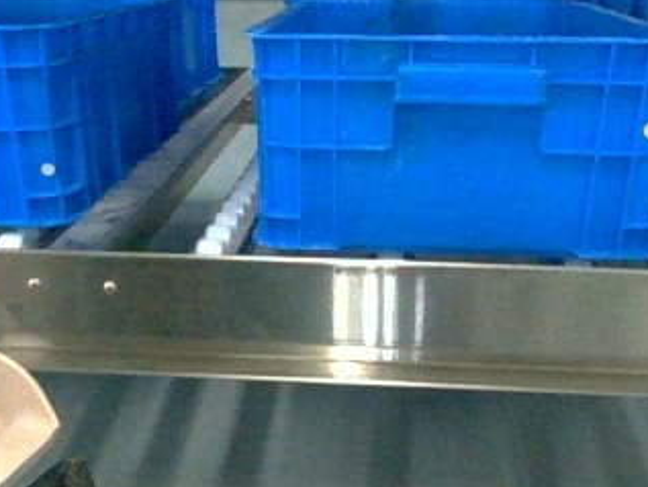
Is the surface at column 593, row 197 less than 0.3 m out from the lens? Reply YES or NO.
NO

Give me the depth of the surface at column 565, row 234. In m, please.
0.632

Give me the depth of the surface at column 579, row 451. In m, please.
0.935

What's the camera depth reading for the surface at column 522, row 447? In m, please.
0.938

Where along the depth axis is the surface at column 364, row 127, counting from the camera? In m, please.
0.611

Which of the surface at column 618, row 240 and the surface at column 487, row 471 is the camera farther from?
surface at column 487, row 471

How far apart are the surface at column 618, row 240 and the surface at column 593, row 197 in real space, point to point? In m, please.
0.042

